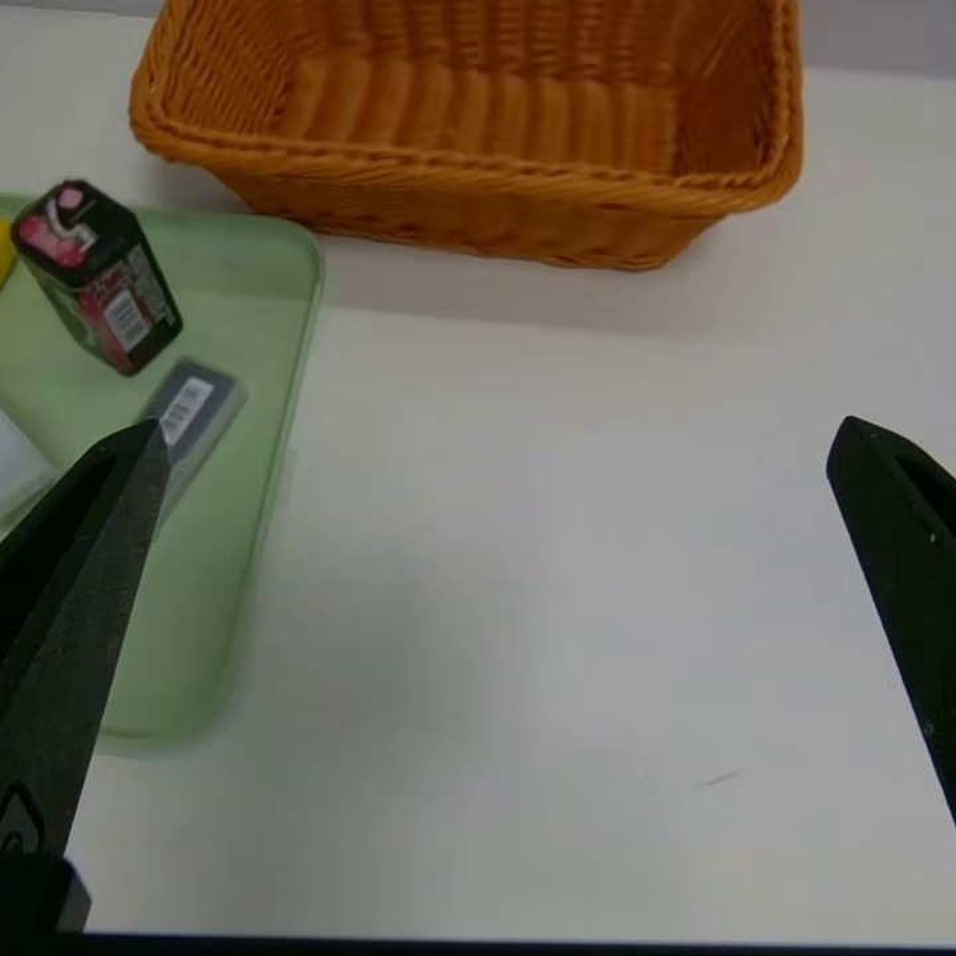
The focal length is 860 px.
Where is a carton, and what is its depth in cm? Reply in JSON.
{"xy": [97, 271], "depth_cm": 35.2}
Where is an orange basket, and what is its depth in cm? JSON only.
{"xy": [469, 198], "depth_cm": 39.4}
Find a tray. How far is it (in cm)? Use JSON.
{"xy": [227, 559], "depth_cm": 37.6}
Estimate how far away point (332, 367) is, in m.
0.421
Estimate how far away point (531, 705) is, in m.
0.348
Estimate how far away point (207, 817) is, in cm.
33.2
